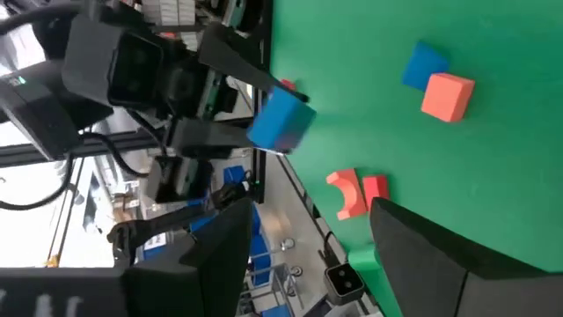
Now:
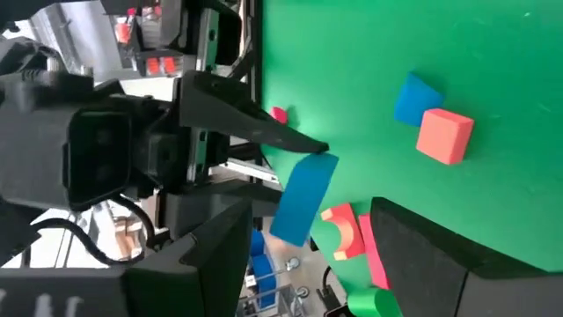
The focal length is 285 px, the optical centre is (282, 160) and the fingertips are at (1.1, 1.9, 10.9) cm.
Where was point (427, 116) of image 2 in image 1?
[433, 79]
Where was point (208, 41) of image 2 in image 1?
[235, 7]
